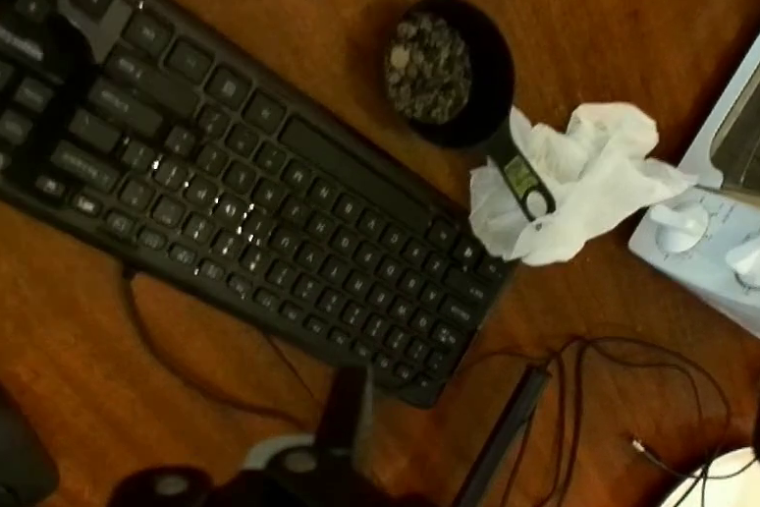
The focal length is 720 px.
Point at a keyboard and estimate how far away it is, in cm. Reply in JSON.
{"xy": [21, 68], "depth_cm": 35.3}
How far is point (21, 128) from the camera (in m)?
0.358
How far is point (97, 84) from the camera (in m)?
0.368
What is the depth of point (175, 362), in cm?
45.4
